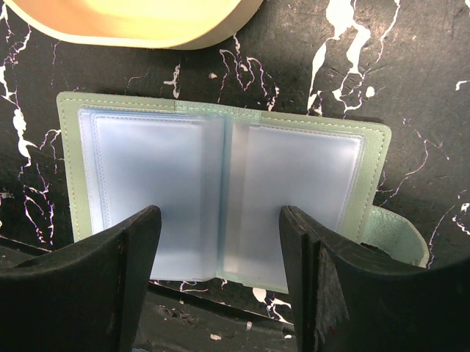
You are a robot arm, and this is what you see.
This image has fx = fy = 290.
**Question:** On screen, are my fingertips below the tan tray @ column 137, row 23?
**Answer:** yes

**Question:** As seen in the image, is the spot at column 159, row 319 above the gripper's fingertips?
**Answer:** no

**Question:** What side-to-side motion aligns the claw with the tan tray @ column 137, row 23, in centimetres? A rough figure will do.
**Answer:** 4 cm to the left

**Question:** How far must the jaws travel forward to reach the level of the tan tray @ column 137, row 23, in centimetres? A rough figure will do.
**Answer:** approximately 6 cm

